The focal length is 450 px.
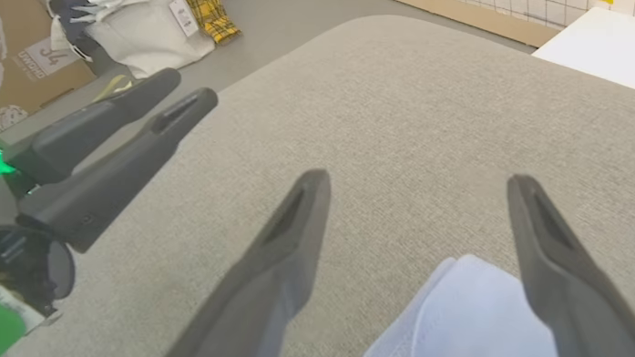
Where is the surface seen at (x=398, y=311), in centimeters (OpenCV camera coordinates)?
(4.8, 7.8, 26.6)

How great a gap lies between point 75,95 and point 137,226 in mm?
1436

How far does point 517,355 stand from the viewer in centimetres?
20.8

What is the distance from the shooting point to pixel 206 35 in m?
1.546

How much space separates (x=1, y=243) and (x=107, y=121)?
0.245 ft

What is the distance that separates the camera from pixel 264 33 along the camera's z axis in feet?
5.028

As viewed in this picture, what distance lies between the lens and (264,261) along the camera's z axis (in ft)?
0.282

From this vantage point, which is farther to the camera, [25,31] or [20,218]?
[25,31]

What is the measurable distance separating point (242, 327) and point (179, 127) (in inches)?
6.00

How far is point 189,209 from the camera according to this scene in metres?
0.401

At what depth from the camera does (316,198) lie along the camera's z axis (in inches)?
3.96

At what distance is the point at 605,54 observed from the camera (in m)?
0.687

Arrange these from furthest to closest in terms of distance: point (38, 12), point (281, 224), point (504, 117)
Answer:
point (38, 12)
point (504, 117)
point (281, 224)

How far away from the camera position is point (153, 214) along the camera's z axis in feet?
1.361

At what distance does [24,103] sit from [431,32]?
155.1cm

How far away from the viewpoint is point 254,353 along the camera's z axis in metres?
0.073

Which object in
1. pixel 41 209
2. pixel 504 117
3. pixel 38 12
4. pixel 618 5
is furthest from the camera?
pixel 38 12

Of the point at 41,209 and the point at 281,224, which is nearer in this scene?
the point at 281,224

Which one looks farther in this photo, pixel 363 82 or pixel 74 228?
pixel 363 82

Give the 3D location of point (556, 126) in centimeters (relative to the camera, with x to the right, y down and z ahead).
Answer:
(18.7, -4.0, 32.6)

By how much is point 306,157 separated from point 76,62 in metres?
1.517

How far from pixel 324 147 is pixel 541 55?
0.543m

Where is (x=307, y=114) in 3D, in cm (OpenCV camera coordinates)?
(-0.9, -6.3, 44.5)
